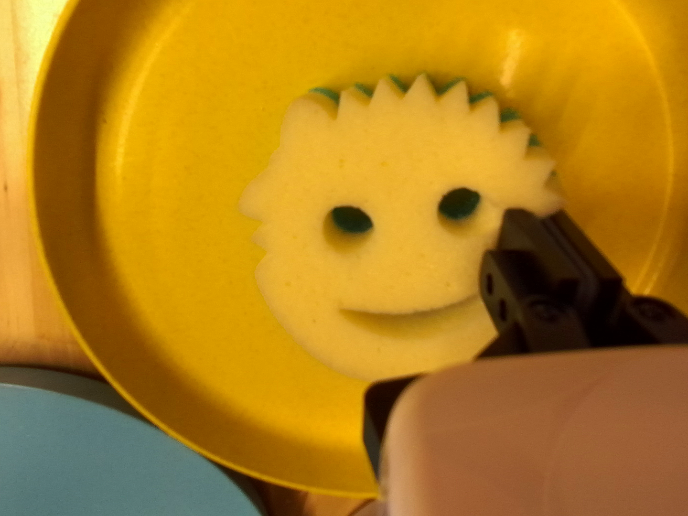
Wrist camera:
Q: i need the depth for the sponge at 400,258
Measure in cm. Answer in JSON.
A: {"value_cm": 16.0}
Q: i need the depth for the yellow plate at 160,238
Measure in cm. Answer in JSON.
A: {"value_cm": 20.3}
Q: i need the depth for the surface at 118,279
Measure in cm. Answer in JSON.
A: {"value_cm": 20.9}
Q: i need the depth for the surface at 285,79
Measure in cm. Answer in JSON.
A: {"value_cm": 17.6}
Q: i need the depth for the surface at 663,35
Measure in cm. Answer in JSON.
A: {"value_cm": 16.7}
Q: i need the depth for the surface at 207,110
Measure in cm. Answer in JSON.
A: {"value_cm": 18.0}
